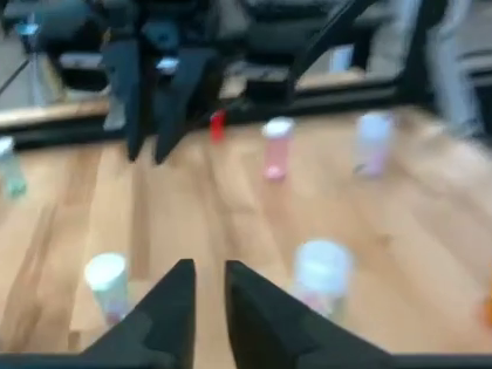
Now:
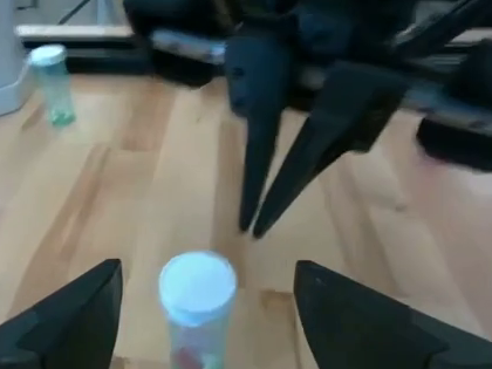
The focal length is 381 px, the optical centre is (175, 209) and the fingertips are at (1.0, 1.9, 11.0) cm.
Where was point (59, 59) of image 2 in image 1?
[9, 148]
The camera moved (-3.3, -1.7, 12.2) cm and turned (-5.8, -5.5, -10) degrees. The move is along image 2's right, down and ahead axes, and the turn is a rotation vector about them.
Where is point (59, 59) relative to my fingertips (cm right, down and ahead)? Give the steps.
In image 1: (9, 148)
Lens distortion: small
With the camera's turn undone = (9, 148) rotated by (5.8, 5.5, 10) degrees = (63, 86)
Disparity in y = 86 - 59 = 27 px
Pixels from centre = 86 - 209 = -123 px
Depth = (focal length × move down - pixels from centre × move ahead) / disparity = (381 × (-1.7) - (-123) × 12.2) / 27 = (-647.7 - (-1500.6)) / 27 = 852.9 / 27 = 31.6 cm
Right of the camera ≈ -9.7 cm
Down from the camera ≈ -12.6 cm
Offset = (right, down, depth) - fingertips = (-9.7, -12.6, 31.6) - (1.0, 1.9, 11.0) = (-10.7, -14.5, 20.6) cm
Between the fingers? no
